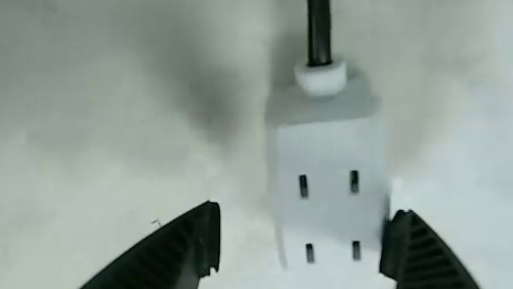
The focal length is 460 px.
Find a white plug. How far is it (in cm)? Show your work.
Pixel: (331, 189)
Opposite edges: (317, 66), (337, 259)
Size in the image = sqrt((337 - 317)^2 + (259 - 66)^2) = 194 px
True size: about 5.2 cm
Distance = focal length * true size / size in the image = 460 * 5.2 / 194 = 12.3 cm
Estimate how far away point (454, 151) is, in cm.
13.5
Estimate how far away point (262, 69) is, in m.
0.13
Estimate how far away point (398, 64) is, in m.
0.12
